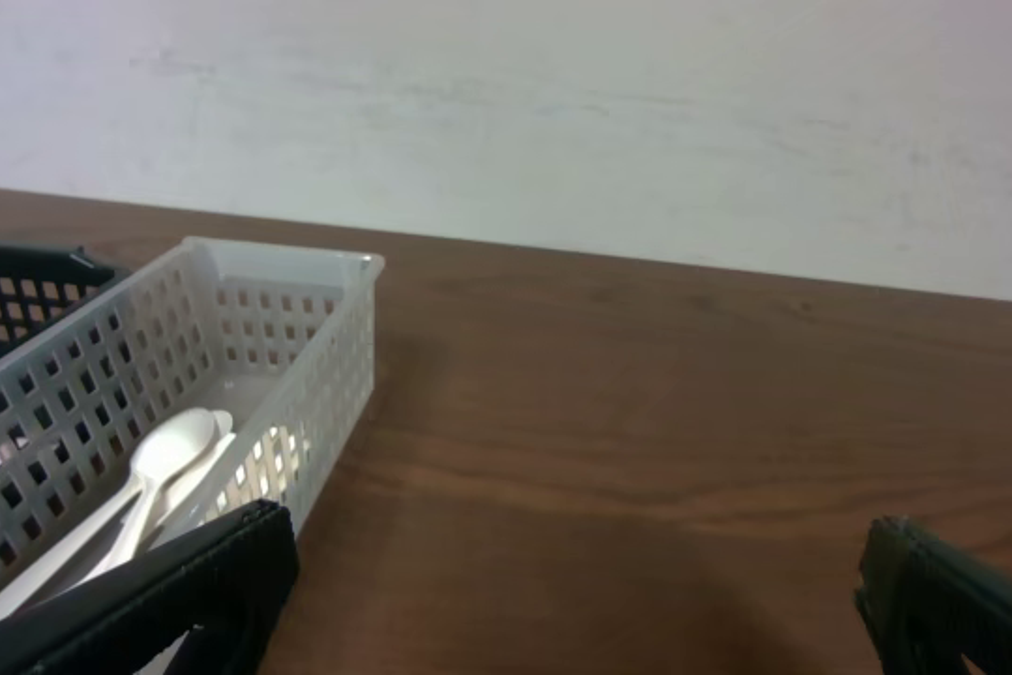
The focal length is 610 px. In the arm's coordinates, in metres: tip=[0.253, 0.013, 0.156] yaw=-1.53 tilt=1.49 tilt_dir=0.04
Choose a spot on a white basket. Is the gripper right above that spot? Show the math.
White basket: pixel (231, 330)
Going straight down, the gripper lands: below the picture
Gap right in the picture ~ -0.214 m
Gap up in the picture ~ 0.266 m
Picture right, in the arm's axes = (cos(yaw), sin(yaw)) = (cos(-1.53), sin(-1.53)) = (0.041, -0.999)
Picture up, in the arm's axes = (-sin(yaw), cos(yaw)) = (0.999, 0.041)
Move = gap right * picture right + gap up * picture up = -0.214 * (0.041, -0.999) + 0.266 * (0.999, 0.041) = (0.257, 0.225) m
New position = tip + move = (0.253, 0.013) + (0.257, 0.225) = (0.510, 0.238) m
Length of the move = sqrt(0.257**2 + 0.225**2) = 0.342 m
Lined up (within 0.02 m)? 0.342 >= 0.02, so no
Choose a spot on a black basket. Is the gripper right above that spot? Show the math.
Black basket: pixel (40, 282)
Going straight down, the gripper lands: below the picture
Gap right in the picture ~ -0.293 m
Gap up in the picture ~ 0.234 m
Picture right, in the arm's axes = (cos(yaw), sin(yaw)) = (cos(-1.53), sin(-1.53)) = (0.041, -0.999)
Picture up, in the arm's axes = (-sin(yaw), cos(yaw)) = (0.999, 0.041)
Move = gap right * picture right + gap up * picture up = -0.293 * (0.041, -0.999) + 0.234 * (0.999, 0.041) = (0.222, 0.302) m
New position = tip + move = (0.253, 0.013) + (0.222, 0.302) = (0.475, 0.315) m
Length of the move = sqrt(0.222**2 + 0.302**2) = 0.375 m
Lined up (within 0.02 m)? 0.375 >= 0.02, so no
